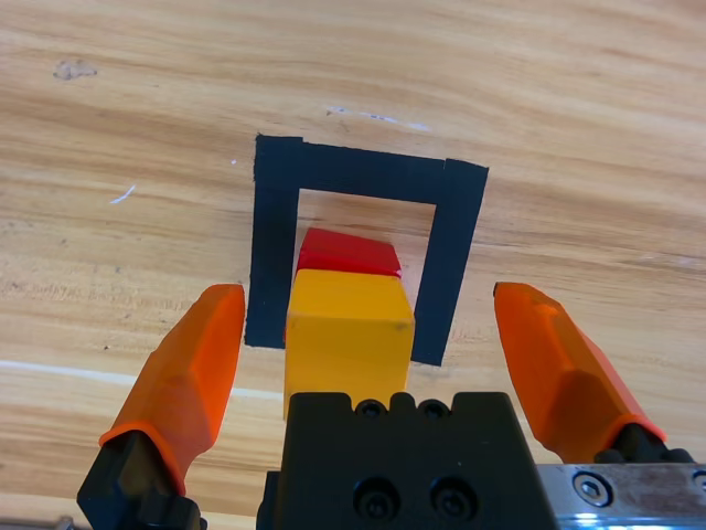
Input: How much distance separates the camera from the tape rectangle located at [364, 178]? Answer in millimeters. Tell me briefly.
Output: The tape rectangle located at [364, 178] appears at a camera distance of 193 millimeters.
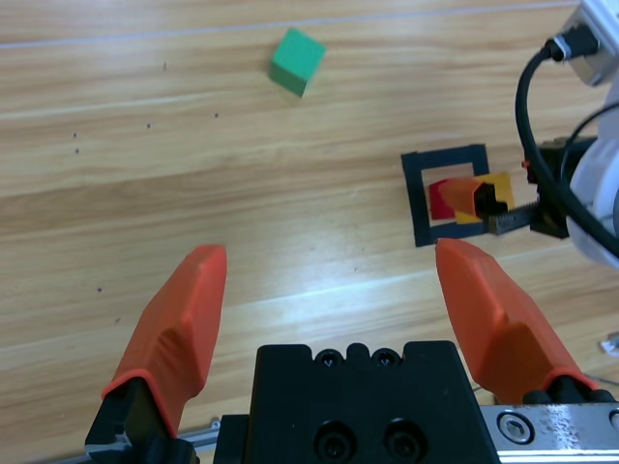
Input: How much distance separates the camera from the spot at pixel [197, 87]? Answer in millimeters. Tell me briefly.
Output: The spot at pixel [197, 87] appears at a camera distance of 387 millimeters.
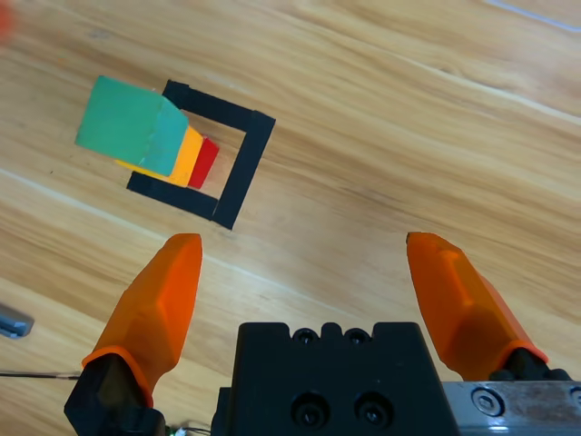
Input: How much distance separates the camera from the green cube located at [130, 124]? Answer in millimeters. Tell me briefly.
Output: The green cube located at [130, 124] appears at a camera distance of 188 millimeters.
